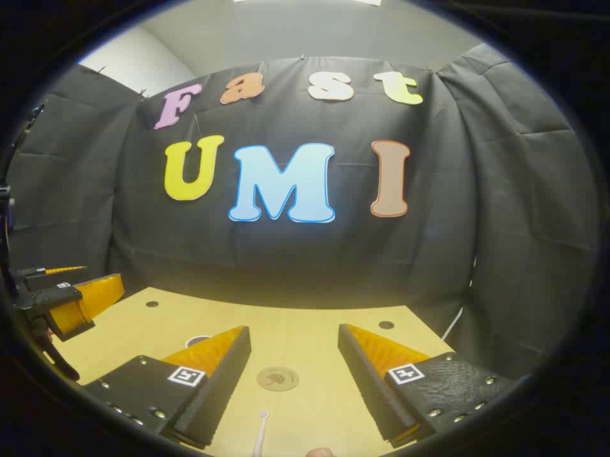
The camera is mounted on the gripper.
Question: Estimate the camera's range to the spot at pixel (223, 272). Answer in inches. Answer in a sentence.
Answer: From where the picture was taken, the spot at pixel (223, 272) is about 27.9 inches away.

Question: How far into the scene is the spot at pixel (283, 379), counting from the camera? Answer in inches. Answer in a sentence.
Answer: From where the picture was taken, the spot at pixel (283, 379) is about 12.3 inches away.

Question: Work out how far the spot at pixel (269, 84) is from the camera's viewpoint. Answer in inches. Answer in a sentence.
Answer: As far as I can tell, the spot at pixel (269, 84) is 26.5 inches from the camera.

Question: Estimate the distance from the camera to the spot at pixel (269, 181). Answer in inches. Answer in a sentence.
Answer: The spot at pixel (269, 181) is at a depth of 26.4 inches.

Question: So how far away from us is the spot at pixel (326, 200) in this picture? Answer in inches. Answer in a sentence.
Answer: As far as I can tell, the spot at pixel (326, 200) is 26.0 inches from the camera.

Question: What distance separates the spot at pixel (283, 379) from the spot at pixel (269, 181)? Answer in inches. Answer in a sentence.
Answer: The segment joining the spot at pixel (283, 379) and the spot at pixel (269, 181) has a length of 25.6 inches.

